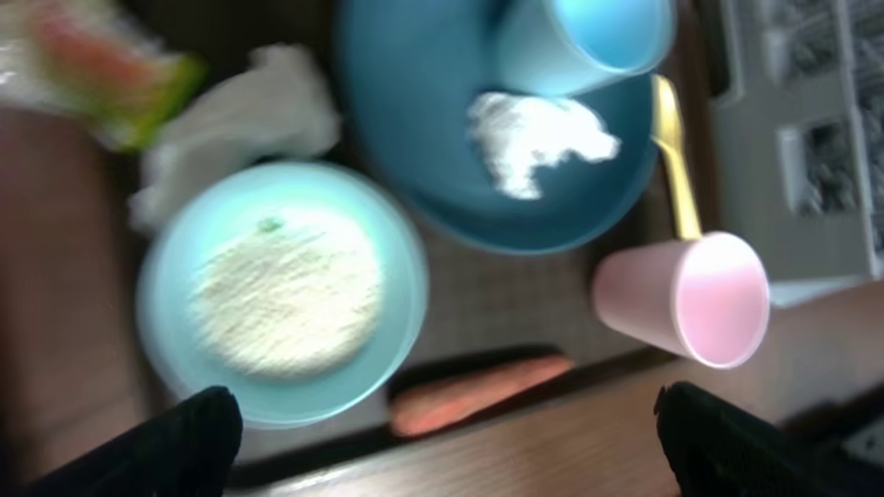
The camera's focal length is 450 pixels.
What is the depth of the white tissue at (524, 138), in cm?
27.3
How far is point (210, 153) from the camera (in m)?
0.21
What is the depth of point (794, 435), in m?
0.40
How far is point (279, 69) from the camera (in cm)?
21.5
